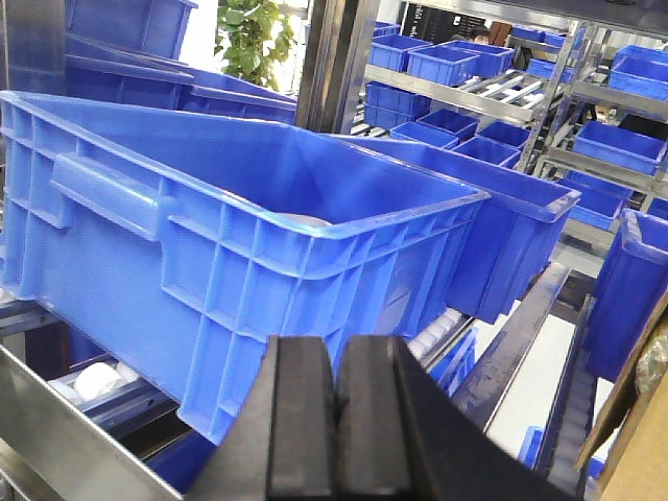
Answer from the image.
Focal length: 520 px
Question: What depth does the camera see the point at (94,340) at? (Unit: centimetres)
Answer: around 40.2 cm

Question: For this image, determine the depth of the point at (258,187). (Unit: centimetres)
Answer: around 73.2 cm

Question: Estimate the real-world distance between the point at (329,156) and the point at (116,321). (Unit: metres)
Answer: around 0.431 m

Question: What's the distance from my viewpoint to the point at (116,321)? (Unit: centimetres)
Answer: around 38.6 cm

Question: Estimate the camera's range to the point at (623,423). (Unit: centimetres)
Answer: around 35.6 cm

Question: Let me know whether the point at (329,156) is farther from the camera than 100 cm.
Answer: no

